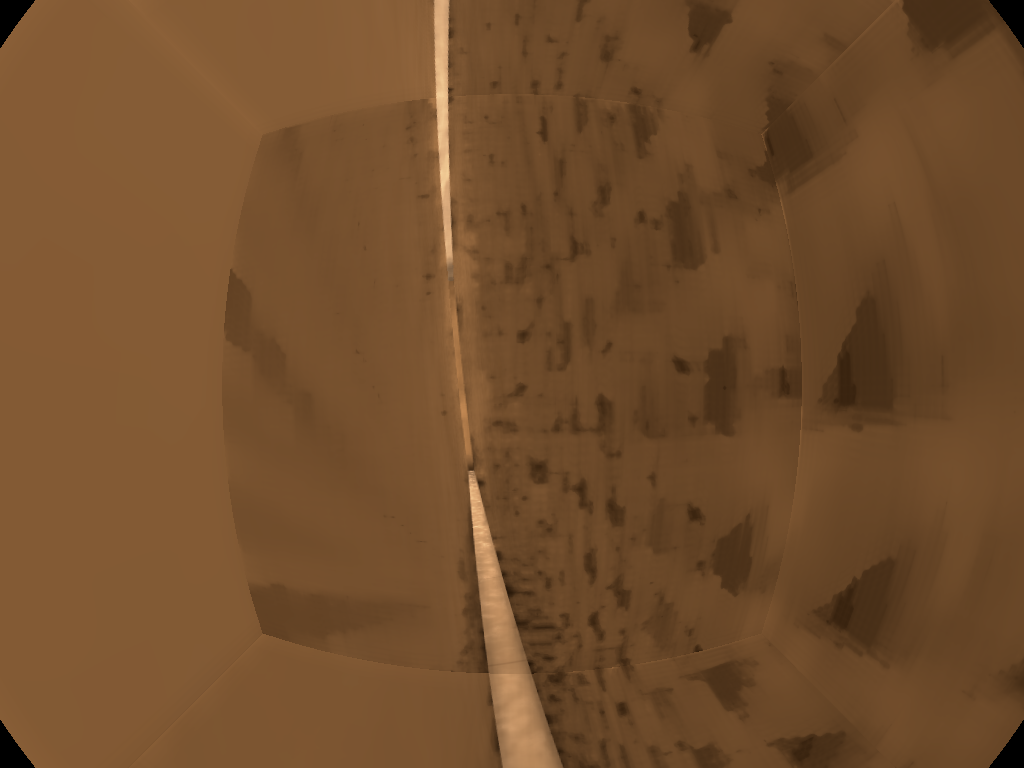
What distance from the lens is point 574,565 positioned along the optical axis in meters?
0.205

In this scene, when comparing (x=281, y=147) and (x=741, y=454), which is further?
(x=741, y=454)

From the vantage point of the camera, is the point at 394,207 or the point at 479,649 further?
the point at 479,649

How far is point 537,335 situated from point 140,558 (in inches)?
9.38

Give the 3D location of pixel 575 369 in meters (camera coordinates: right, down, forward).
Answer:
(0.030, -0.007, 0.173)

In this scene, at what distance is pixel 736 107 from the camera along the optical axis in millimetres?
47

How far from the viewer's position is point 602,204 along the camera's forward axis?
117 millimetres

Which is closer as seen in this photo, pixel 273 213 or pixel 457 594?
pixel 273 213

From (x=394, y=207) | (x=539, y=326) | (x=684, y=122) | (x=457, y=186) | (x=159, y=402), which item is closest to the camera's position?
(x=159, y=402)

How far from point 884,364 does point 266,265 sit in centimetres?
8.6

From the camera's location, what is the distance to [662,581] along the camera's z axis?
0.099 m

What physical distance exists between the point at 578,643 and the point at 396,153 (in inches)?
12.83

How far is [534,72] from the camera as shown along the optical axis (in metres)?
0.160

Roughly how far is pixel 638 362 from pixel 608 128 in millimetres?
79

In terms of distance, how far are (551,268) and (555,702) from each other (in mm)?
453

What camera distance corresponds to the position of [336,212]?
0.237ft

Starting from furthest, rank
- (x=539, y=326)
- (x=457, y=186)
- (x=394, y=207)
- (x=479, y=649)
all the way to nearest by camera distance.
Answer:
(x=457, y=186), (x=479, y=649), (x=539, y=326), (x=394, y=207)

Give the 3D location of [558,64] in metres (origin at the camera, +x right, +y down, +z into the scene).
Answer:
(0.022, -0.148, 0.125)

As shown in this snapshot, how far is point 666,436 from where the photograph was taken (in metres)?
0.096

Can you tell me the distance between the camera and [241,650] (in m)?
0.022

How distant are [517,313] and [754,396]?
261 mm

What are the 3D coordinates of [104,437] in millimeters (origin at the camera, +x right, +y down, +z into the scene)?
(-28, 4, 14)

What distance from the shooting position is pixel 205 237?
0.026m
